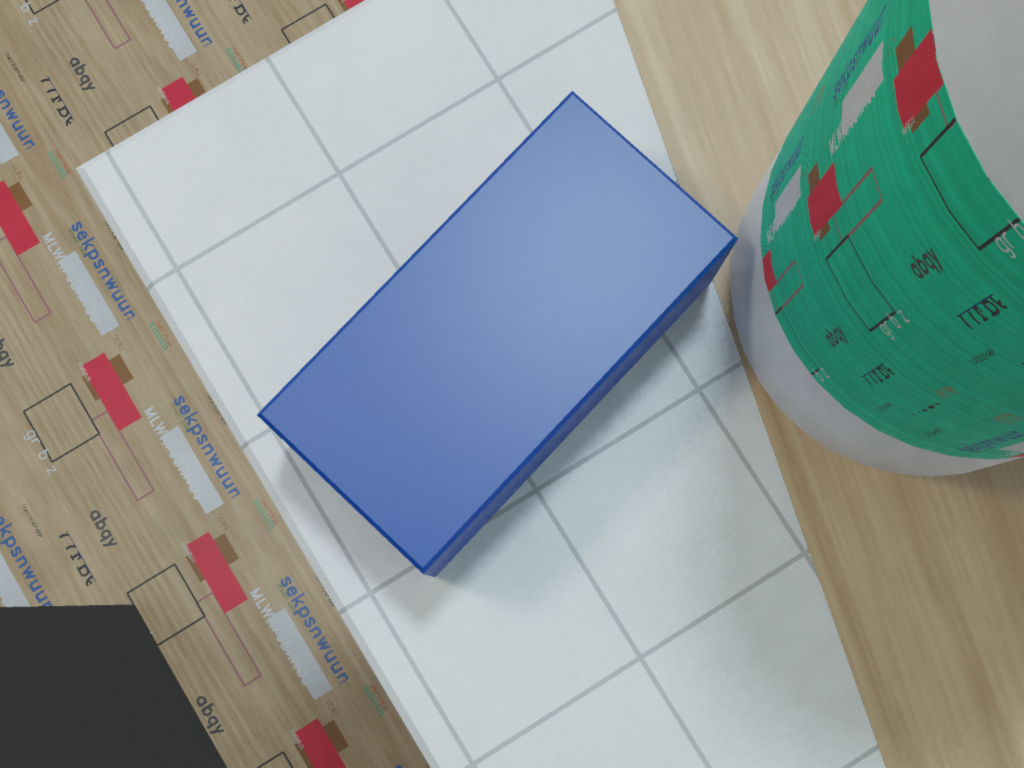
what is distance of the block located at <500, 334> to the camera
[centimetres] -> 27.4
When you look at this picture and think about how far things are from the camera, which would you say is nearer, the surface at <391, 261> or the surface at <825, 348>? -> surface at <825, 348>
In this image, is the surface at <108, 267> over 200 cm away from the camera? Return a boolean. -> False
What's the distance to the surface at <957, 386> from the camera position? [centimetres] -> 22.1
